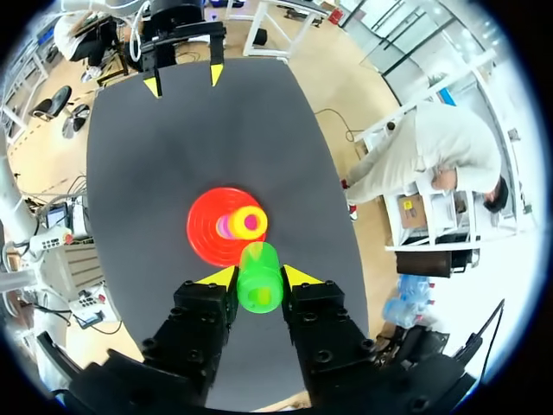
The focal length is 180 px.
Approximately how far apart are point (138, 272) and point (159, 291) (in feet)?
0.208

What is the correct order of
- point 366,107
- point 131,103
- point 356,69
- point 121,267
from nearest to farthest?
point 121,267 → point 131,103 → point 366,107 → point 356,69

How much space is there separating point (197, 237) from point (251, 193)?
0.155 metres

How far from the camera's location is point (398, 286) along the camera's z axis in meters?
1.460

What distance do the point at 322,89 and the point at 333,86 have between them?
206 mm

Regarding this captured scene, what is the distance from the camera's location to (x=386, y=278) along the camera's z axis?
1.408 metres

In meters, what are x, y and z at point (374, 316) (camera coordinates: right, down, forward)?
(1.081, 1.138, 1.315)

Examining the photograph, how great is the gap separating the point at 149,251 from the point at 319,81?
2025 millimetres

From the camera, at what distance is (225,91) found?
1.442ft

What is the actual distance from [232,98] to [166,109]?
18.2cm

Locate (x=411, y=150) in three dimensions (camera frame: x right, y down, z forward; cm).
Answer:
(68.3, -24.3, 62.8)

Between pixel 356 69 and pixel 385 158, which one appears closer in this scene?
pixel 385 158

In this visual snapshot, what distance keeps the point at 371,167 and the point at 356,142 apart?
61.3 cm

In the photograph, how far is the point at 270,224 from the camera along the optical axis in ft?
1.376

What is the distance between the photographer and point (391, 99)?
2.030 meters

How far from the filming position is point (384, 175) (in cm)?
84.3

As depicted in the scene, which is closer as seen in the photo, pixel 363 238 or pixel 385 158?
pixel 385 158

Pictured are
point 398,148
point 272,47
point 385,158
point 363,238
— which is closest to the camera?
point 398,148

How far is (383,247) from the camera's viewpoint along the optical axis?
1432 mm

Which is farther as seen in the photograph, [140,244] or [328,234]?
[328,234]

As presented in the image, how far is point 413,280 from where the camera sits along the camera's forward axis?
1.291 meters

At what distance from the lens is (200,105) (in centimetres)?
41.3

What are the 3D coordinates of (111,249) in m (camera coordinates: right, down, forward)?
(-0.355, 0.110, 0.299)
